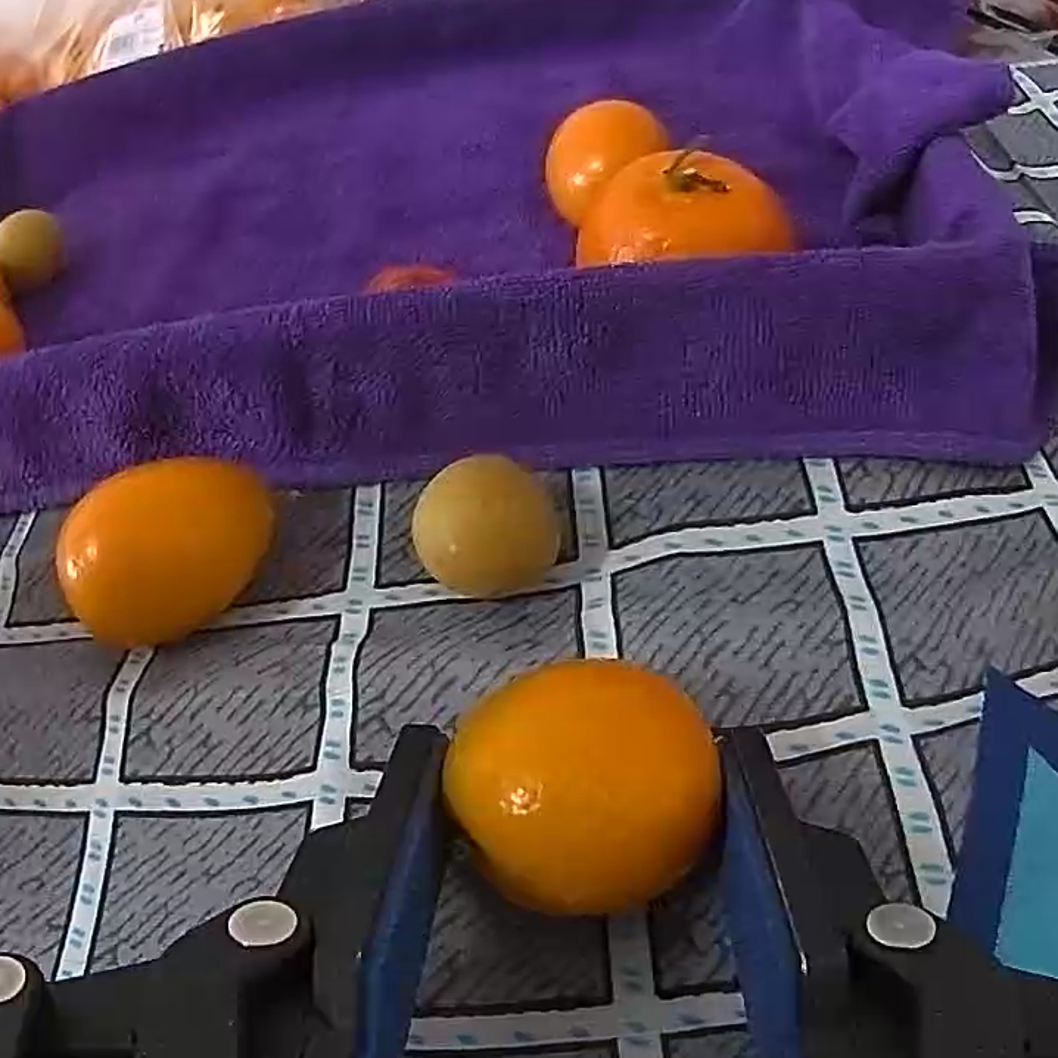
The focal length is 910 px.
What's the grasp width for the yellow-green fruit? It measures about 2.4 centimetres.
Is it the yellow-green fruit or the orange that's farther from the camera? The yellow-green fruit is the more distant one.
